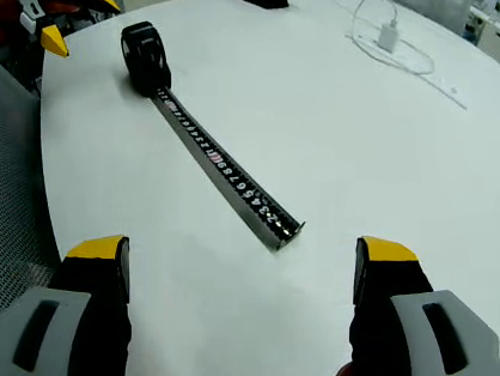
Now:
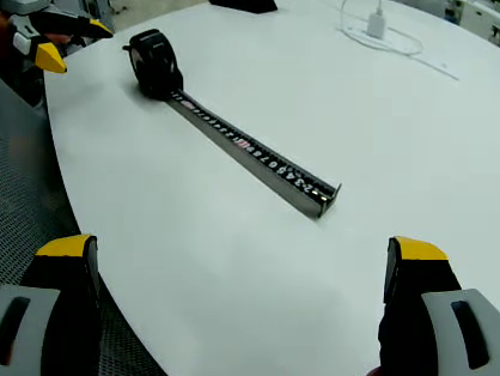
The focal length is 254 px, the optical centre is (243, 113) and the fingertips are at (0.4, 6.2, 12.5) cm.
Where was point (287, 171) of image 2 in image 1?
[254, 196]
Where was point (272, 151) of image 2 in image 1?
[243, 171]
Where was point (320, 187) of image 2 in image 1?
[284, 220]
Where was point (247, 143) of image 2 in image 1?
[220, 157]
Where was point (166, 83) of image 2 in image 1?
[154, 79]
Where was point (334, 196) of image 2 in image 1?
[297, 232]
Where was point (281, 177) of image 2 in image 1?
[246, 202]
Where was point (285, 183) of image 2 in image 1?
[249, 209]
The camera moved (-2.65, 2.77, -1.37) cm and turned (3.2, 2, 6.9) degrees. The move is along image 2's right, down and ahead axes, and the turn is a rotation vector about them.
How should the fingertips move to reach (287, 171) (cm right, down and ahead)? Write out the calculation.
Same point in image 1: (254, 196)
Lens distortion: small
Without the rotation = (254, 196) rotated by (-3.2, -2, -6.9) degrees = (256, 210)
Parallax in y = 210 − 171 = 39 px
Pixels from centre = 210 − 113 = 97 px
Depth = (focal length × move down − pixels from centre × move ahead) / parallax = (254 × 2.77 − 97 × (-1.37)) / 39 = (703.58 − (-132.89)) / 39 = 836.47 / 39 = 21.4 cm
Right of the camera ≈ 3.9 cm
Down from the camera ≈ 5.1 cm
Offset = (right, down, depth) − fingertips = (3.9, 5.1, 21.4) − (0.4, 6.2, 12.5) = (3.5, -1.1, 8.9) cm
Between the fingers? no
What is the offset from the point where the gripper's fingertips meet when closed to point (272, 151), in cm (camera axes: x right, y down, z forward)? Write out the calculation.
Same point in image 1: (243, 171)
Lens distortion: small
Without the rotation = (243, 171) rotated by (-3.2, -2, -6.9) degrees = (242, 186)
Parallax in y = 186 − 151 = 35 px
Pixels from centre = 186 − 113 = 73 px
Depth = (focal length × move down − pixels from centre × move ahead) / parallax = (254 × 2.77 − 73 × (-1.37)) / 35 = (703.58 − (-100.01)) / 35 = 803.59 / 35 = 23.0 cm
Right of the camera = (x − centre x) × depth / focal length = (272 − 243) × 23.0 / 254 = 2.6 cm
Down from the camera = (y − centre y) × depth / focal length = (151 − 113) × 23.0 / 254 = 3.4 cm
Offset = (right, down, depth) − fingertips = (2.6, 3.4, 23.0) − (0.4, 6.2, 12.5) = (2.2, -2.8, 10.5) cm
Between the fingers? no
